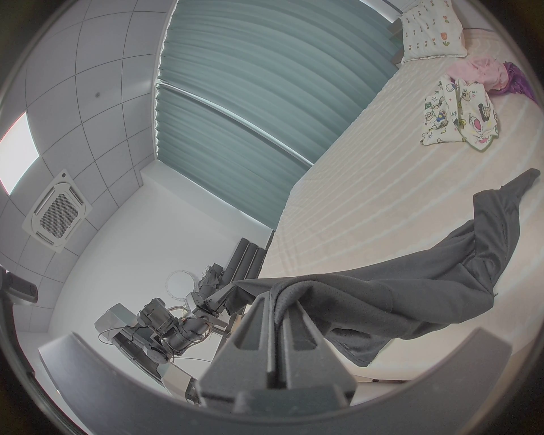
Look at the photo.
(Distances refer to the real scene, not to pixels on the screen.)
dist point (202, 199) to point (203, 147):
1.0 meters
camera-to-point (289, 212) distance:
1.3 meters
depth gap point (203, 147) vs point (255, 87):
0.8 meters
real distance point (142, 238) to point (255, 87):
2.9 meters
depth to point (142, 238):
2.1 meters
point (202, 199) distance from viewpoint:
2.6 meters
point (222, 236) distance from viewpoint:
2.7 meters
point (289, 212)–point (167, 187) distance:
2.4 meters
